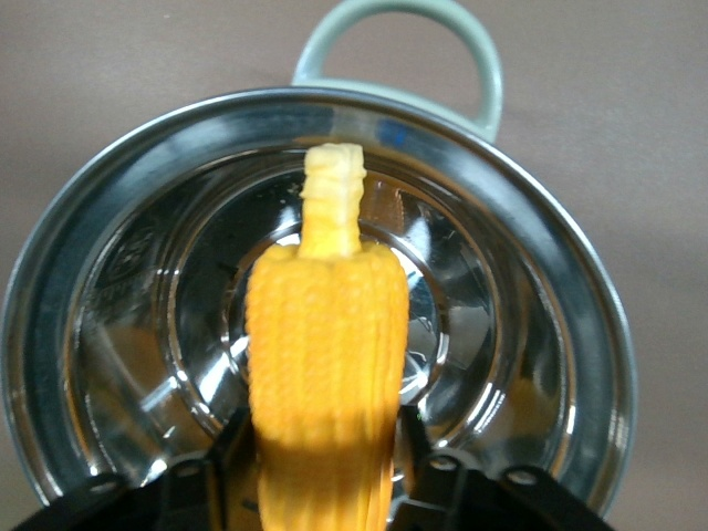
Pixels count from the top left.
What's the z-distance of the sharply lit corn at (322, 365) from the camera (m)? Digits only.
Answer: 0.138
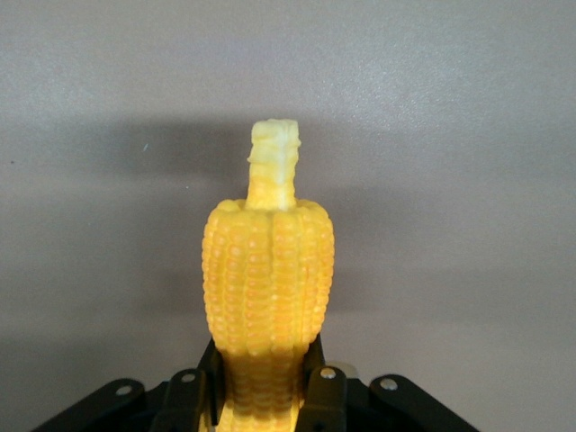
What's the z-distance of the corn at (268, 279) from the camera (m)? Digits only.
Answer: 0.126
